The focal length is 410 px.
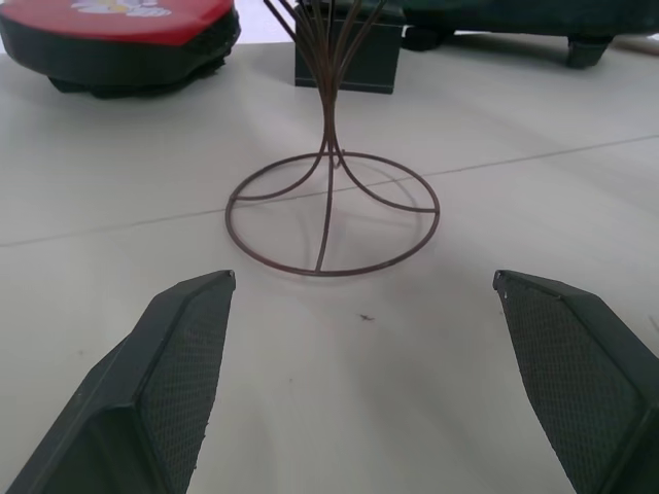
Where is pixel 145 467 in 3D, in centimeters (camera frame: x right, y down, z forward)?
(-2.7, 3.2, 6.0)

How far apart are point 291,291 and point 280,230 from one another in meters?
0.06

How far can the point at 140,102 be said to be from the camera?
420mm

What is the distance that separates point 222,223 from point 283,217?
4.1cm

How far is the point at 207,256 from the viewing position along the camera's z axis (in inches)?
9.96

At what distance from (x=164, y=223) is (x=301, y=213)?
93 mm

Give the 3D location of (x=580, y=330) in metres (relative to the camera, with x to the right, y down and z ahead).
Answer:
(0.044, 0.014, 0.070)

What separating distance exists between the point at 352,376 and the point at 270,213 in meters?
0.14

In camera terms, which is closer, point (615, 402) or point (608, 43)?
point (615, 402)

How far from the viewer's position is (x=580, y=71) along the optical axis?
589mm

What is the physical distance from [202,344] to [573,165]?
401 millimetres

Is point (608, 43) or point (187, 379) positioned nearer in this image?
point (187, 379)

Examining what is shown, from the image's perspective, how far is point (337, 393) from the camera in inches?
7.15

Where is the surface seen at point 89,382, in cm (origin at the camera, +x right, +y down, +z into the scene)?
(-3.6, 2.0, 6.1)

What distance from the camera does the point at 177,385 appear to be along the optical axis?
0.07 m

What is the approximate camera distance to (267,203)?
0.30 m

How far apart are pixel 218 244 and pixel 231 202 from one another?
0.142ft

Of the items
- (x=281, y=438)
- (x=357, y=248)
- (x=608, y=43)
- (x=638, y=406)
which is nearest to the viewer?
(x=638, y=406)

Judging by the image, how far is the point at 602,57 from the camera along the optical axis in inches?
25.57

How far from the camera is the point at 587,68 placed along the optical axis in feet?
1.97

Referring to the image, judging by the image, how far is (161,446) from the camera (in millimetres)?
62

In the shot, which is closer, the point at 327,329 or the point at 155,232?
the point at 327,329

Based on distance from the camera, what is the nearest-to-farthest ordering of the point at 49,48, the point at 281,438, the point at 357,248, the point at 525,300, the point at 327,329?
the point at 525,300
the point at 281,438
the point at 327,329
the point at 357,248
the point at 49,48
